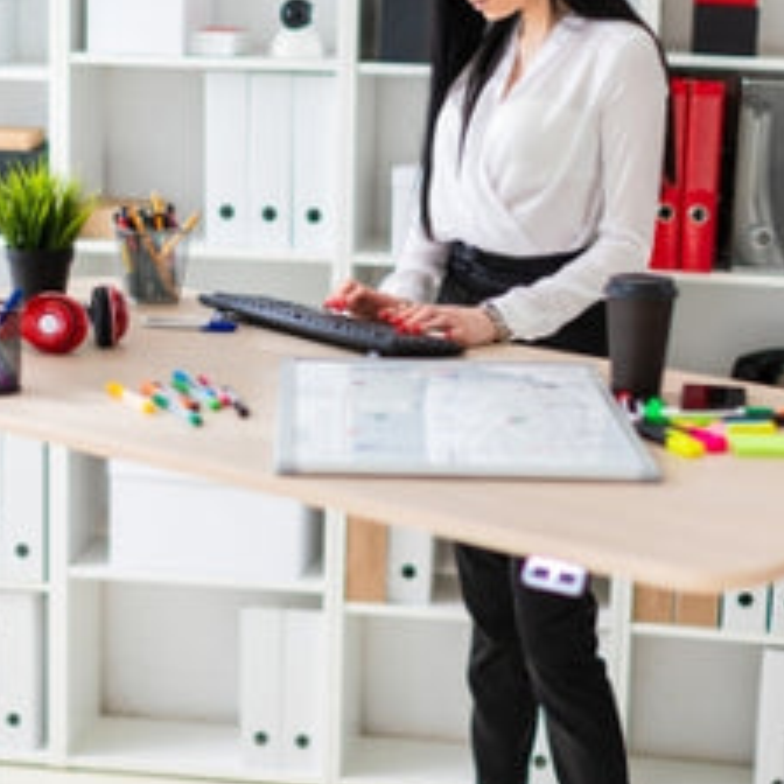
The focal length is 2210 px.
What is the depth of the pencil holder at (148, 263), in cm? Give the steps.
Edges: (151, 231), (151, 306)
Physical size: about 11.2 cm
Apparent size = 306 - 231 = 75 px
Distance = focal length * physical size / apparent size = 2210 * 11.2 / 75 = 330.0 cm
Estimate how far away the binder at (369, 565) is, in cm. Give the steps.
Edges: (368, 521), (366, 603)
Physical size: about 15.4 cm
Apparent size = sqrt((368 - 366)^2 + (603 - 521)^2) = 82 px
Distance = focal length * physical size / apparent size = 2210 * 15.4 / 82 = 415.0 cm
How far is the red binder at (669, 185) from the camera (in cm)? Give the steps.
Edges: (675, 78), (664, 271)
Physical size: about 35.1 cm
Apparent size = sqrt((675 - 664)^2 + (271 - 78)^2) = 193 px
Distance = focal length * physical size / apparent size = 2210 * 35.1 / 193 = 401.9 cm
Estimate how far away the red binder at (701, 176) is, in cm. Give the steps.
Edges: (701, 79), (701, 274)
Physical size: about 35.1 cm
Apparent size = 274 - 79 = 195 px
Distance = focal length * physical size / apparent size = 2210 * 35.1 / 195 = 397.8 cm
